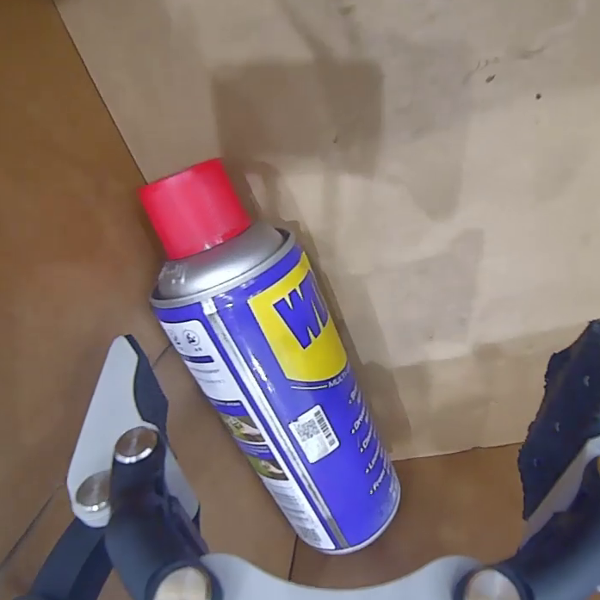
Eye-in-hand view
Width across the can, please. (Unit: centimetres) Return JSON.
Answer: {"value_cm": 5.9}
